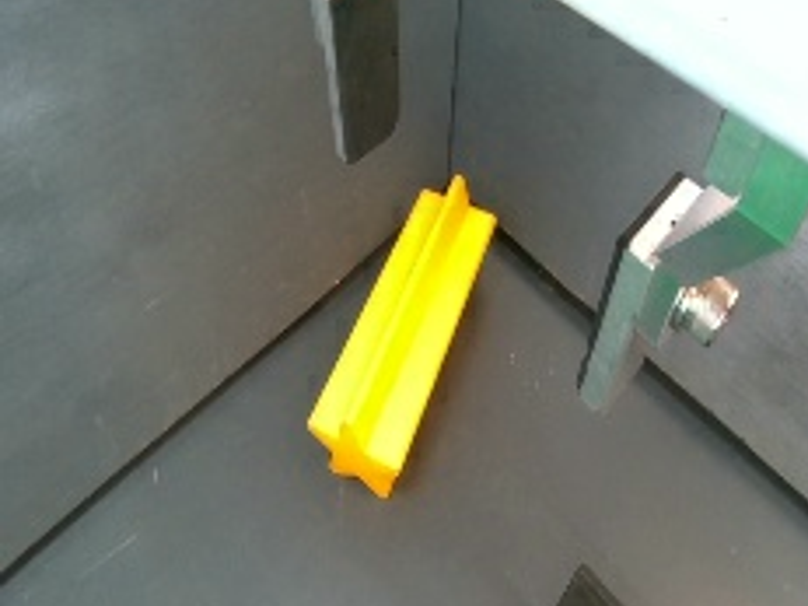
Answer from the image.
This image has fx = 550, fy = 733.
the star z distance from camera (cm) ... 29.7
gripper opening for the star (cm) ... 5.4
